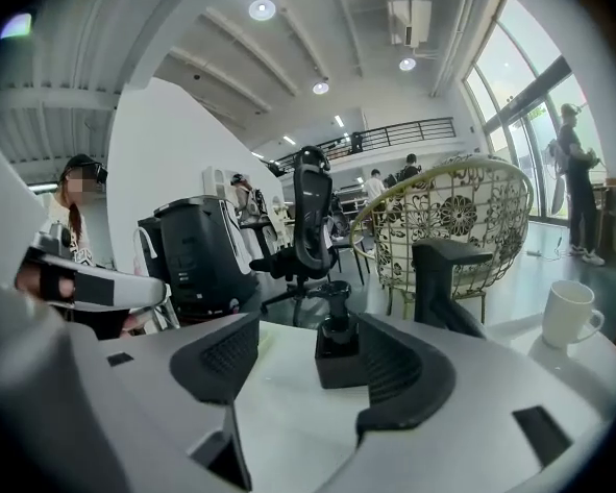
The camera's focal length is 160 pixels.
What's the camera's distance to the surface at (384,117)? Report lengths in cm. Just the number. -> 417.8
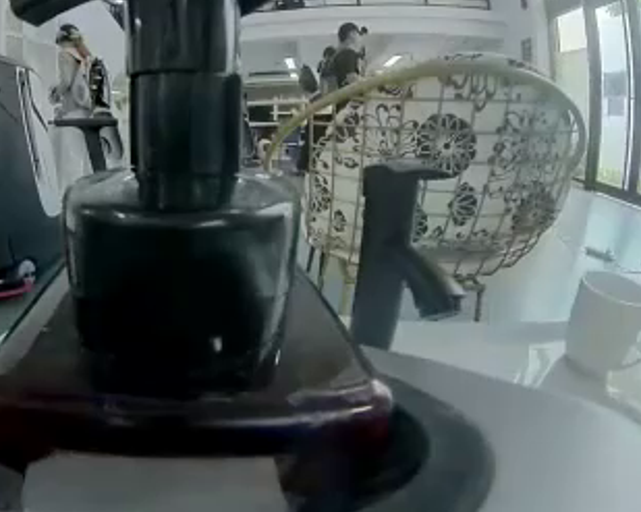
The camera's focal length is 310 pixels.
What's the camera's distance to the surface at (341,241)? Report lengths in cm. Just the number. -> 50.4
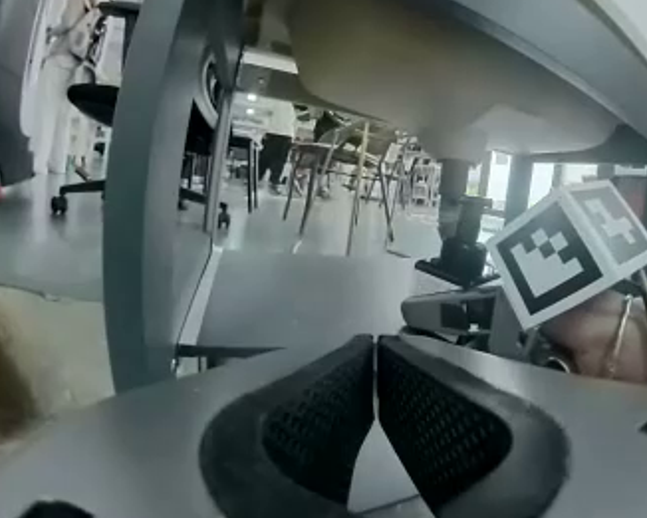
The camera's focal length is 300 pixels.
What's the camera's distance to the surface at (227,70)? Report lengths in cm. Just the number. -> 31.3
